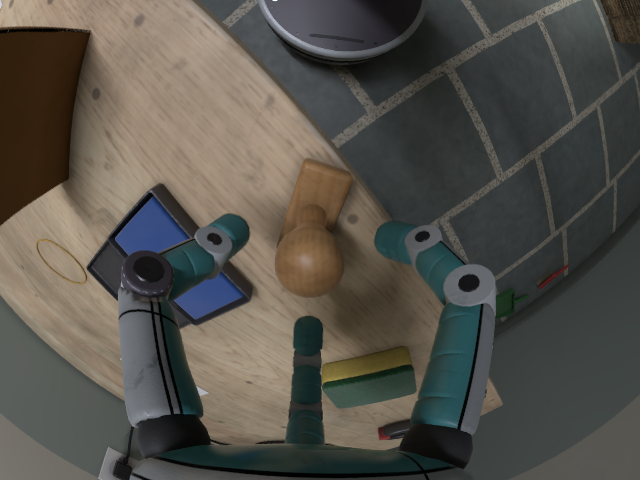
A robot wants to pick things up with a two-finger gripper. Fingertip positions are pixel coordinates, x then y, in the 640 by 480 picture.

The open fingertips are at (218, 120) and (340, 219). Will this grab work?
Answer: No

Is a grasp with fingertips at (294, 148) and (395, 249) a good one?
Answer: No

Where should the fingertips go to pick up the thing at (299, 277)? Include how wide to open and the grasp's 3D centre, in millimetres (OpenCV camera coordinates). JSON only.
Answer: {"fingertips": [[257, 237], [363, 242]], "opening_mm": 52, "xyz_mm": [-5, 0, 130]}

